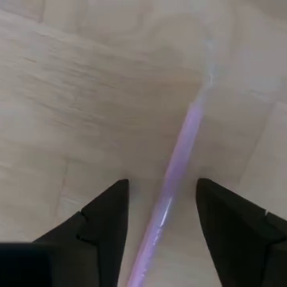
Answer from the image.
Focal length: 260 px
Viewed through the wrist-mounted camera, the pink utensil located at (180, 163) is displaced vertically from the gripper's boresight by 10mm up.
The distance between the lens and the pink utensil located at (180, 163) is 109mm.
